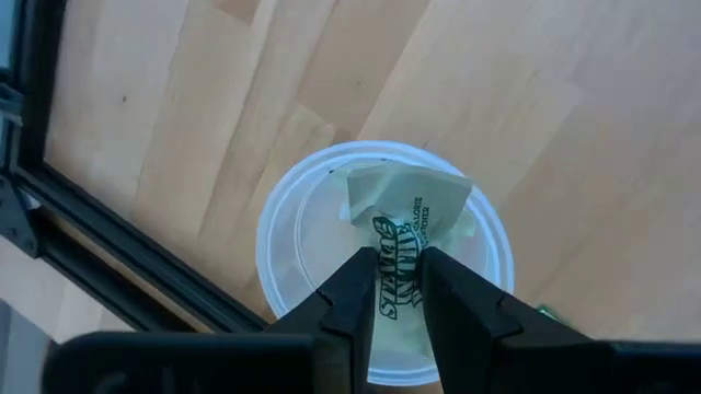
[request] Tell me how far into the scene the pale green-and-white held packet at (x=411, y=213) sits, measured from the camera. Measure in m.
[reply] The pale green-and-white held packet at (x=411, y=213) sits about 0.101 m away.
[request] Tell me the distance between the camera and pixel (x=200, y=325). Measure in m.
[reply] Estimated at 0.299 m.
[request] I need to know which of pixel (x=138, y=70) and pixel (x=345, y=157) is farther from the camera.
[reply] Pixel (x=138, y=70) is farther.
[request] i need the depth for pixel (x=46, y=108)
Measure in m.
[reply] Somewhere near 0.286 m.
[request] How much more depth does pixel (x=2, y=273) have than pixel (x=549, y=158) (m)?
[reply] Roughly 0.169 m farther from the camera.
